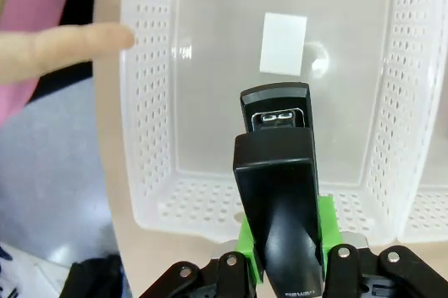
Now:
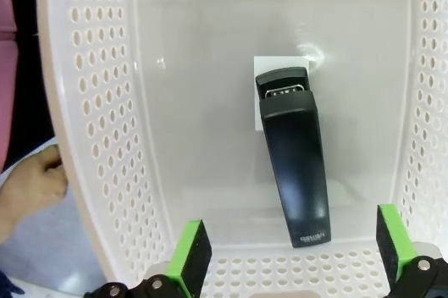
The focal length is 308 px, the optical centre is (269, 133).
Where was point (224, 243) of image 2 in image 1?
[221, 173]
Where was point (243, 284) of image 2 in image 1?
[233, 204]
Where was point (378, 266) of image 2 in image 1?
[352, 206]
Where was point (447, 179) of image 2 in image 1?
[408, 119]
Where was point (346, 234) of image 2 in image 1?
[326, 177]
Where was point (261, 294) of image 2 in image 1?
hidden
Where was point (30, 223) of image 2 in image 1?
[29, 189]
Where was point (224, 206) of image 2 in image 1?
[226, 136]
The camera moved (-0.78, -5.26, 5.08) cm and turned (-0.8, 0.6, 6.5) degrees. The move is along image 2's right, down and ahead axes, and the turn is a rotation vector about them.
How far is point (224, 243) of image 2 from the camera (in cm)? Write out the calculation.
In image 1: (221, 173)
Lens distortion: too large to triangulate
Estimated depth: about 24.1 cm
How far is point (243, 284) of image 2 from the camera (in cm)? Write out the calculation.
In image 1: (233, 204)
Lens distortion: too large to triangulate
Estimated depth: about 21.2 cm
